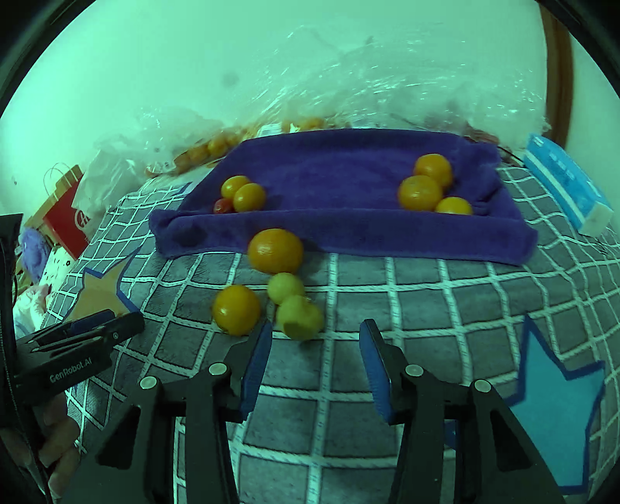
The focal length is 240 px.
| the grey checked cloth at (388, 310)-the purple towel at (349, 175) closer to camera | the grey checked cloth |
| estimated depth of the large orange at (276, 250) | 16.0 centimeters |
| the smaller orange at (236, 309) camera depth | 14.2 centimeters |
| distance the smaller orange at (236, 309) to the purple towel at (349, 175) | 20.4 centimeters |
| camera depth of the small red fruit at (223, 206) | 22.6 centimeters |
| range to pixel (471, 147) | 20.9 centimeters |
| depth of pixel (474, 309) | 13.6 centimeters |
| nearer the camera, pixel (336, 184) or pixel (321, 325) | pixel (321, 325) |
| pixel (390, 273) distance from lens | 17.0 centimeters |
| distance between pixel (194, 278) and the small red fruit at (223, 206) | 7.9 centimeters |
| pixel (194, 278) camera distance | 19.3 centimeters |
